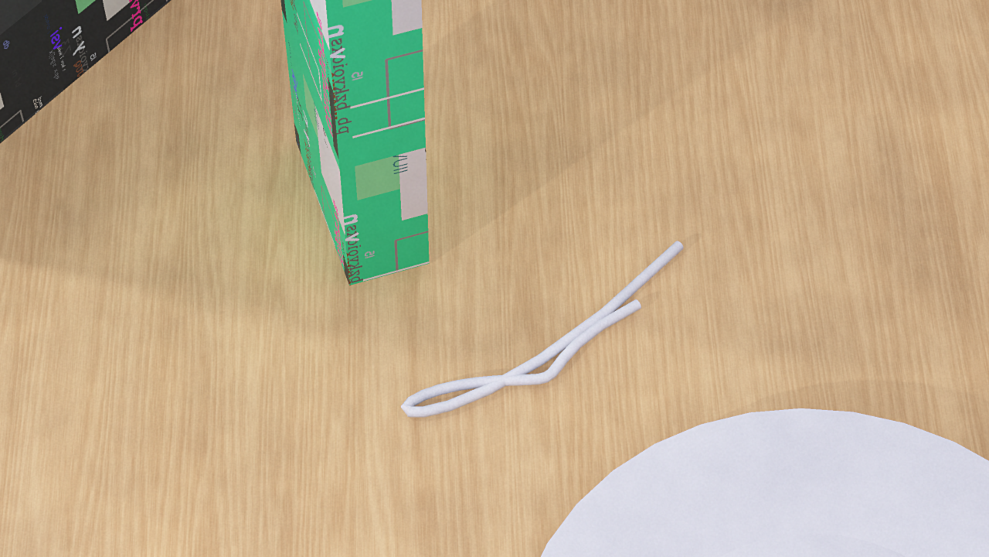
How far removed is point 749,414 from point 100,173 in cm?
31.3

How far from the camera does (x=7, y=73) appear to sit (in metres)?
0.968

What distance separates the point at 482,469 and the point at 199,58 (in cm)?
25.8

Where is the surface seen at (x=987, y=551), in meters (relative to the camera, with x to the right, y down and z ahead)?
(0.196, 0.108, 0.868)

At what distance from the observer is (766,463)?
88.8 cm

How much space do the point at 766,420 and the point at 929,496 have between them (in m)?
0.072

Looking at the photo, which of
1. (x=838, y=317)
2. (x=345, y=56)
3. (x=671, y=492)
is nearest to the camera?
(x=345, y=56)

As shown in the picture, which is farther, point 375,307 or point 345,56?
point 375,307

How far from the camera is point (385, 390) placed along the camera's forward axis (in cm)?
92.0

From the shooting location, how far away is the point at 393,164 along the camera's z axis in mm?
890

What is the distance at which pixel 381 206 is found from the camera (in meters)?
0.911

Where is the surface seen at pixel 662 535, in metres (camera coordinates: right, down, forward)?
(0.067, 0.103, 0.871)

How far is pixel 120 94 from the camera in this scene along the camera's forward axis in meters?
1.010

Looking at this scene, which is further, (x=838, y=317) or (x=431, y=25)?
(x=431, y=25)

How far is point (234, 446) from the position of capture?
2.967ft

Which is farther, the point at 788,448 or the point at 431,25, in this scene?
the point at 431,25

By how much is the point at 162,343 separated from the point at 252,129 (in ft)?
0.397

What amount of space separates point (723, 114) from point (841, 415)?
0.175 meters

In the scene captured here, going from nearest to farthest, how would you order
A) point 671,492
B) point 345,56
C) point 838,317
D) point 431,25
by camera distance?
point 345,56, point 671,492, point 838,317, point 431,25

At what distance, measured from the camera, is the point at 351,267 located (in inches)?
36.97

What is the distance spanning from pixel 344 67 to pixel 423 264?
0.147 metres

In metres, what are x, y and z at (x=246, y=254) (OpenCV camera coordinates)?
(-0.109, -0.010, 0.959)

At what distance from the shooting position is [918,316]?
94.4cm
